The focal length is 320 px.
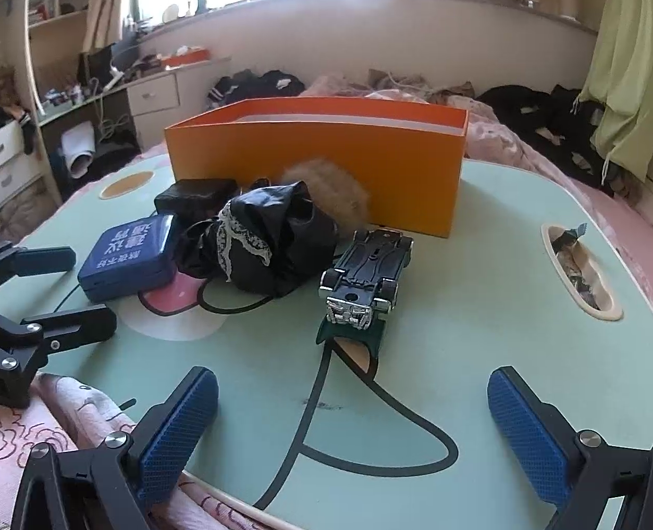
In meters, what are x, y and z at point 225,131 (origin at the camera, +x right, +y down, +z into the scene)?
(-0.073, -0.095, 0.208)

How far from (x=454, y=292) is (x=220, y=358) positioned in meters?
0.127

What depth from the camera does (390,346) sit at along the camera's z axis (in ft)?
0.466

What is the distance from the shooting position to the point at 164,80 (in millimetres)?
1219

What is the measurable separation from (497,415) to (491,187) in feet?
0.806

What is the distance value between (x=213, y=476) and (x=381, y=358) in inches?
3.43

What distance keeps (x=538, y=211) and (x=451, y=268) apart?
14.1 cm

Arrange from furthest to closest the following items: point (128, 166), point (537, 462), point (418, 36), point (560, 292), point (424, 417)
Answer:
point (418, 36) → point (128, 166) → point (560, 292) → point (424, 417) → point (537, 462)

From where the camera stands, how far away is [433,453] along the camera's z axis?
3.93 inches

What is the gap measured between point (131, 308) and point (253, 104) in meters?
0.274

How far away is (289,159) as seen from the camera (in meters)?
0.204

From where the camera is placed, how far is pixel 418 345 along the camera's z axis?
0.142 meters

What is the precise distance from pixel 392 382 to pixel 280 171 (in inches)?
6.06

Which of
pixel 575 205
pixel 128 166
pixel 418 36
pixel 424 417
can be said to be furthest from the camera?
pixel 418 36

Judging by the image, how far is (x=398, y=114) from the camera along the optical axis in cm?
29.1

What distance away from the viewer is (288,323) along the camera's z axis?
0.156 meters

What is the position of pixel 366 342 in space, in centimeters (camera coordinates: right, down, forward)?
(1.7, 3.4, 13.7)

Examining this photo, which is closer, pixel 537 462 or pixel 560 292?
pixel 537 462

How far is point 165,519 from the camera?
62mm

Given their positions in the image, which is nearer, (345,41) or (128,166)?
(128,166)

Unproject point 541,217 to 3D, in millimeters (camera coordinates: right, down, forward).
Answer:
(187, -44, 234)

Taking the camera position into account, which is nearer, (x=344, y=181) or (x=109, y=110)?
(x=344, y=181)

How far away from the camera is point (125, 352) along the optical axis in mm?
141
